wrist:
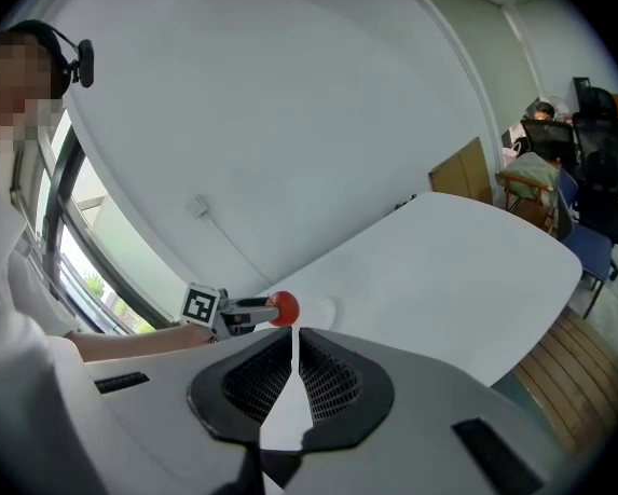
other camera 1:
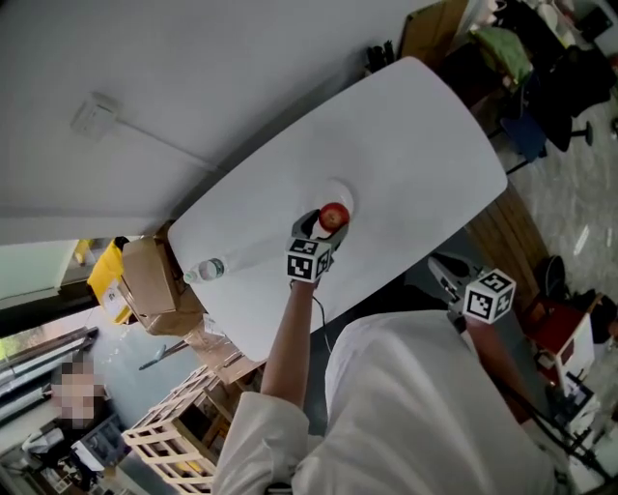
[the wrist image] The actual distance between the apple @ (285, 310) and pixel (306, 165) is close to 56.5 centimeters.
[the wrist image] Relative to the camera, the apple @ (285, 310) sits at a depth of 31.8 centimeters.
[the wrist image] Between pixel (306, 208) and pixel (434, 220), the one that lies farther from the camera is pixel (306, 208).
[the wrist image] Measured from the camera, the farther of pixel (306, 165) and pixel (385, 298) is pixel (306, 165).
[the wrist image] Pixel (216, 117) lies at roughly 48.8 centimeters from the camera.
